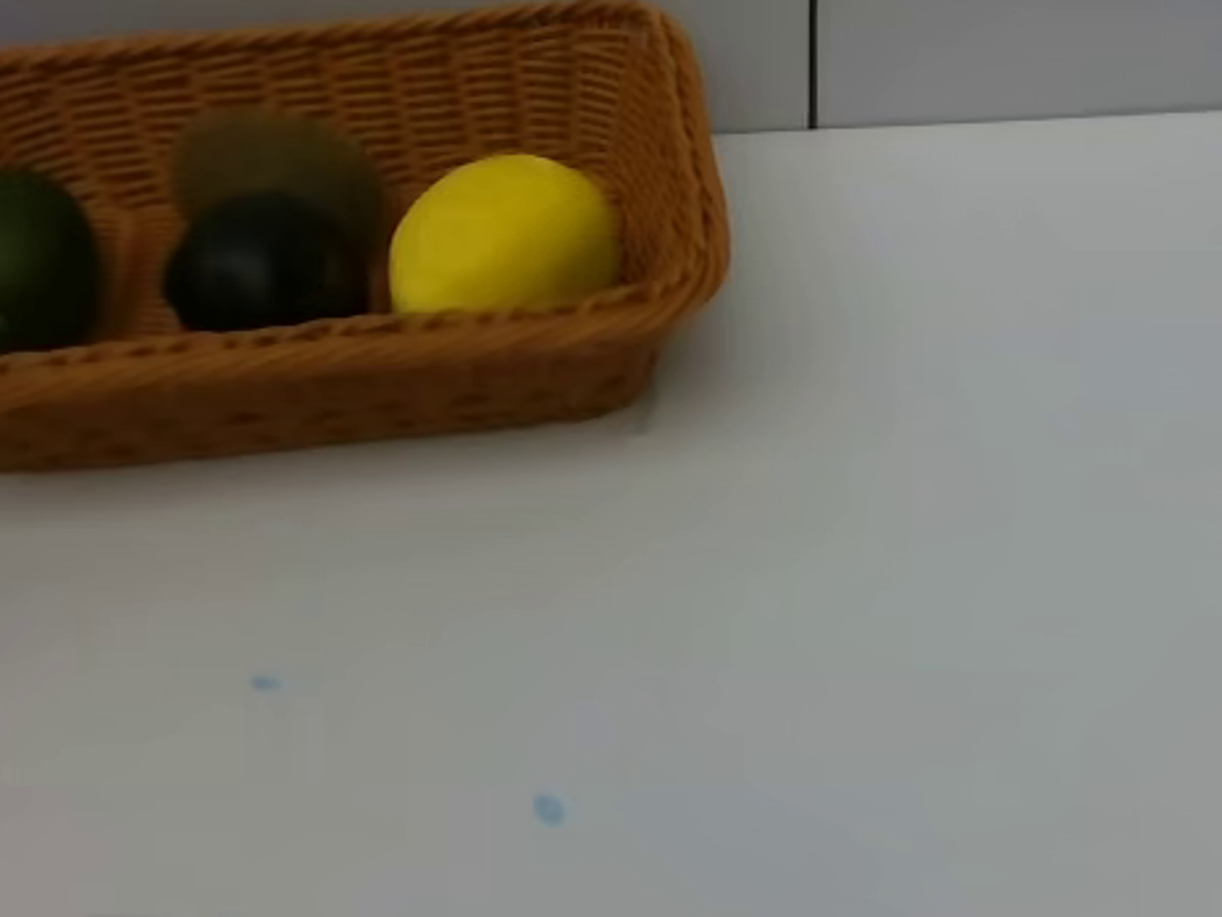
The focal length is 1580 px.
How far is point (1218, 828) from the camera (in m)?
0.44
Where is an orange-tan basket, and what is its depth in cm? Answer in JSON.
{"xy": [582, 82], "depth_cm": 62.5}
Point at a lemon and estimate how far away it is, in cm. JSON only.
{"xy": [513, 232], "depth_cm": 51.6}
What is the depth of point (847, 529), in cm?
52.0
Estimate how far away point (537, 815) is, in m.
0.45
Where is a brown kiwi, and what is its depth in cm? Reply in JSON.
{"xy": [232, 153], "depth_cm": 58.3}
